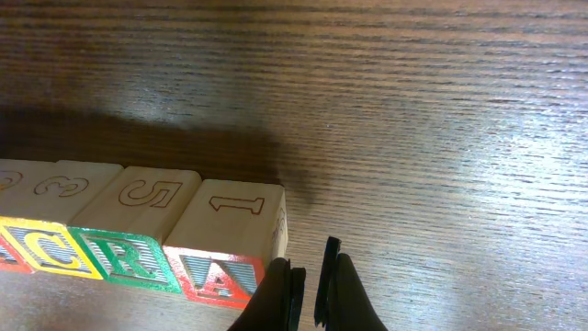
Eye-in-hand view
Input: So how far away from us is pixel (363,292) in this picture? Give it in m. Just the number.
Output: 0.067
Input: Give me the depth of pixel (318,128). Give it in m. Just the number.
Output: 0.088
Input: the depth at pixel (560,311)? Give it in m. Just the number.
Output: 0.118
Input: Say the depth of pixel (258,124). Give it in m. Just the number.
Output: 0.091
